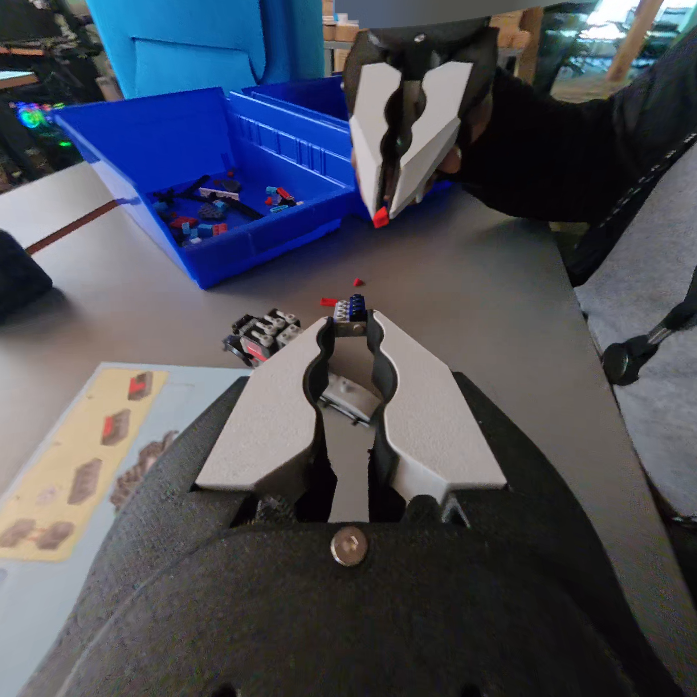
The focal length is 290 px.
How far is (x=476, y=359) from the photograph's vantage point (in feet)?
0.794

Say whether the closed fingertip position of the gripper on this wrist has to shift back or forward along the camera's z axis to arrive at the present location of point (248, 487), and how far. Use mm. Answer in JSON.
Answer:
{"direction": "back", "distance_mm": 89}

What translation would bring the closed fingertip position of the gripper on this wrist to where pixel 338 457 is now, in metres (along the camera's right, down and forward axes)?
(-0.006, 0.086, 0.035)

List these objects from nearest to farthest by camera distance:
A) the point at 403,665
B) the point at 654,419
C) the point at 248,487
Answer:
1. the point at 403,665
2. the point at 248,487
3. the point at 654,419

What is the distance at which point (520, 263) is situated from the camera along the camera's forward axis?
333 mm

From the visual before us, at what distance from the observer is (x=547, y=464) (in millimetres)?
68

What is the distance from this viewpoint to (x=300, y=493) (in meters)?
0.076

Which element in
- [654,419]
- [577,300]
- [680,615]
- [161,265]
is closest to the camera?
[680,615]

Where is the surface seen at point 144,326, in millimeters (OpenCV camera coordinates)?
(-180, -19, 258)

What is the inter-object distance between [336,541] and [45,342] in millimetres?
318

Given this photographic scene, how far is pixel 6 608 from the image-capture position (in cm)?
13.8

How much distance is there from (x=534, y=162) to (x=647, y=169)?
90 mm

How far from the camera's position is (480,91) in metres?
0.164

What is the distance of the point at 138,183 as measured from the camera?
16.37 inches

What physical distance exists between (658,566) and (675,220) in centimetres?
21.9

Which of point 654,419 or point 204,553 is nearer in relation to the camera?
point 204,553

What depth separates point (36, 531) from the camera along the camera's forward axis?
158 mm

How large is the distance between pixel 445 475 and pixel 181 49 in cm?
68.4

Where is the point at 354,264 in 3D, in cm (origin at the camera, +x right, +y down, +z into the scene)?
(0.6, -9.4, 32.7)

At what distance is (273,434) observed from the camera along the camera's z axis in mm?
75

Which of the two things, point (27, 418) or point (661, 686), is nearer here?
point (661, 686)

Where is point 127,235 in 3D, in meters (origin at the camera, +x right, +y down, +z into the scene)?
(-0.270, -0.139, 0.357)

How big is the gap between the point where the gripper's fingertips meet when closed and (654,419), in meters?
0.202

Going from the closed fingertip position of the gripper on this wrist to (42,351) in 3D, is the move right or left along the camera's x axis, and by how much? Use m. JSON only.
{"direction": "left", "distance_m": 0.249}

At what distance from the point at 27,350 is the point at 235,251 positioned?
0.185 metres

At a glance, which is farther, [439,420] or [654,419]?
[654,419]

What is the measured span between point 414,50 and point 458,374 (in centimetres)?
20.9
